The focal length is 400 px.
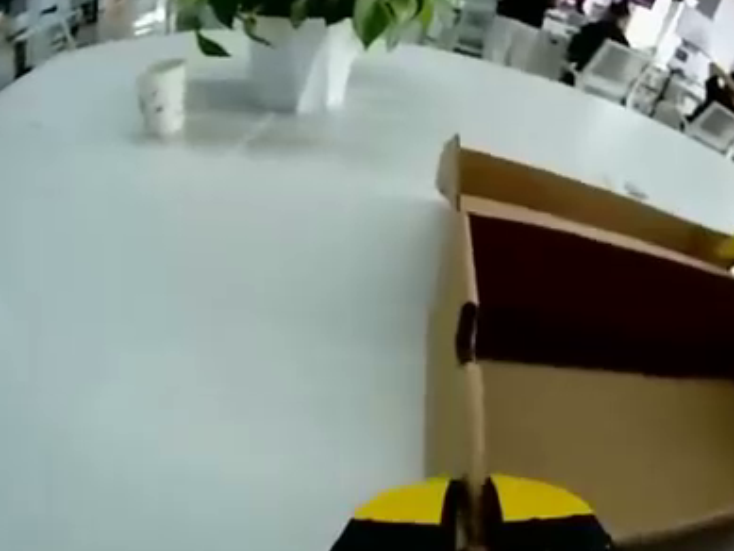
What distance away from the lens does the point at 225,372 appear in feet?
0.728

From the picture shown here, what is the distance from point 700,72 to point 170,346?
4322mm

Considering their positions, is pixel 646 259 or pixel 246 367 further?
pixel 246 367

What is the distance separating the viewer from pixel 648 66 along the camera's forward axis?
77.75 inches

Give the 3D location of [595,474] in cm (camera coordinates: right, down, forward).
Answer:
(11.5, 10.7, 16.7)

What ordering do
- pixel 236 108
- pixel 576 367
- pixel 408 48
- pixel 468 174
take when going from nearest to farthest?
1. pixel 576 367
2. pixel 468 174
3. pixel 236 108
4. pixel 408 48

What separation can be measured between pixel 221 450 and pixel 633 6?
367.5cm

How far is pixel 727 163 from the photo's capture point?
30.12 inches

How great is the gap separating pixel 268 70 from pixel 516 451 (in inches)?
19.04

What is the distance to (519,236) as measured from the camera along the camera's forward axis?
0.624 ft

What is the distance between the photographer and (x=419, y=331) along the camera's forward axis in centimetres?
25.3

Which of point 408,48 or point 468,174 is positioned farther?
point 408,48

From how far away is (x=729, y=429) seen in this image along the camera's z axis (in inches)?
6.98

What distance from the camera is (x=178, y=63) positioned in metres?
0.403

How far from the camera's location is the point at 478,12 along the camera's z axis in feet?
8.173

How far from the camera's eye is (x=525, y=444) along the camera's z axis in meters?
0.183

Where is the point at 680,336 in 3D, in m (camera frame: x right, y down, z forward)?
(0.214, 0.041, 0.212)

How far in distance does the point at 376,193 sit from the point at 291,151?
0.386 ft

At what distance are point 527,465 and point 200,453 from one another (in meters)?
0.171

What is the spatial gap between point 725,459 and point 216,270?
0.380 meters

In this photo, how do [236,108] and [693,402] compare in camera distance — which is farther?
[236,108]

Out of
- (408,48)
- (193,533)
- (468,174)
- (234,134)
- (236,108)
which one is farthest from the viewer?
(408,48)

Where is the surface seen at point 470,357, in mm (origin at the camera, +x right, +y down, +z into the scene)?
(36, 29, 134)
